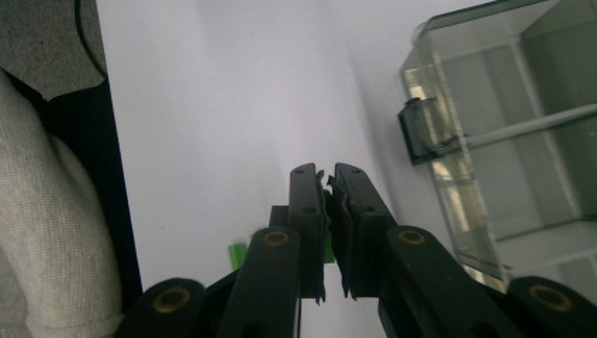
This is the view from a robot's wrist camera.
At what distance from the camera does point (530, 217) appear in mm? 146
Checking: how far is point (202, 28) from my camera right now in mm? 166
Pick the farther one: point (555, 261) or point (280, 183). point (280, 183)
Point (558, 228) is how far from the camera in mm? 140
